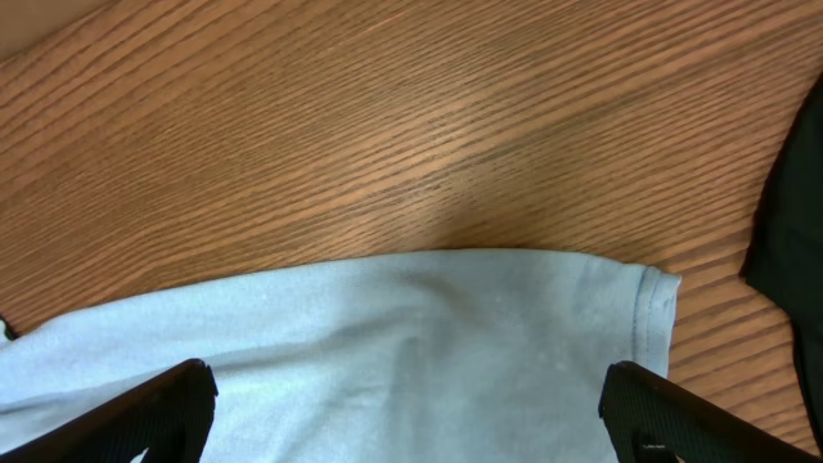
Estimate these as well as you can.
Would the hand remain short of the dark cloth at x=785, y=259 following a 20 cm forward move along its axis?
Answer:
Nope.
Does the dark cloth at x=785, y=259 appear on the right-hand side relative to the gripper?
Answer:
Yep.
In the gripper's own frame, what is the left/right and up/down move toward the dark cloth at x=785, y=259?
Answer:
Right 175 mm / down 21 mm.
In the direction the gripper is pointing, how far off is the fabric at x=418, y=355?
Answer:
~105 mm.
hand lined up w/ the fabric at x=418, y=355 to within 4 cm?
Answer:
Nope.
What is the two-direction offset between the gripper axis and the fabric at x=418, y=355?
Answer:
Right 5 mm / down 84 mm.
